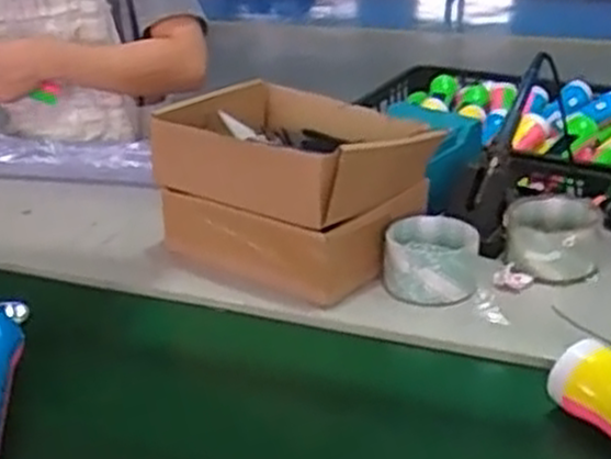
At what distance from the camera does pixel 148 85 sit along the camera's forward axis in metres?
1.264

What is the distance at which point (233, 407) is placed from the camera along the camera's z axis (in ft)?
2.235

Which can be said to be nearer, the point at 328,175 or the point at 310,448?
the point at 310,448

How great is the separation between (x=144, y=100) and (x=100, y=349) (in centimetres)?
65.3

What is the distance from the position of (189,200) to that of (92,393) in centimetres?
22.7

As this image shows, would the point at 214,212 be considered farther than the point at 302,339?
Yes

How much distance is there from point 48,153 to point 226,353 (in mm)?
471

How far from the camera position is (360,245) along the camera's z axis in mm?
784

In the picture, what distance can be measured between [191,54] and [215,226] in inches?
19.78

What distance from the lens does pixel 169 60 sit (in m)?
1.235

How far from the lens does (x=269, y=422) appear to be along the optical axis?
671mm

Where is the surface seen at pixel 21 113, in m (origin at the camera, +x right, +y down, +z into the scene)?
(-0.439, -0.179, 1.314)

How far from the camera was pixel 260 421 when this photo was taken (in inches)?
26.41

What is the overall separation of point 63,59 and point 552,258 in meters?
0.718

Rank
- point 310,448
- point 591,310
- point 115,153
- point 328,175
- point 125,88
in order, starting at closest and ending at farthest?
point 310,448 → point 328,175 → point 591,310 → point 115,153 → point 125,88

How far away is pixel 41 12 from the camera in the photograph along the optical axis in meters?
1.267

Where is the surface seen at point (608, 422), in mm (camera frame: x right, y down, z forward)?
(205, 131, 590)

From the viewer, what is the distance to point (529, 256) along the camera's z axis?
800 millimetres

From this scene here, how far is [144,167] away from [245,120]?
0.191 metres

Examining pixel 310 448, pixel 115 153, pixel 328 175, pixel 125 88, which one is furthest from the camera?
pixel 125 88

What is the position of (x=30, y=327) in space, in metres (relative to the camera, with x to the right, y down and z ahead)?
(-0.234, 0.084, 0.724)

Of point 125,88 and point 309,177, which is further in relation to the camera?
point 125,88

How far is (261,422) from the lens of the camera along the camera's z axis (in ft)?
2.199
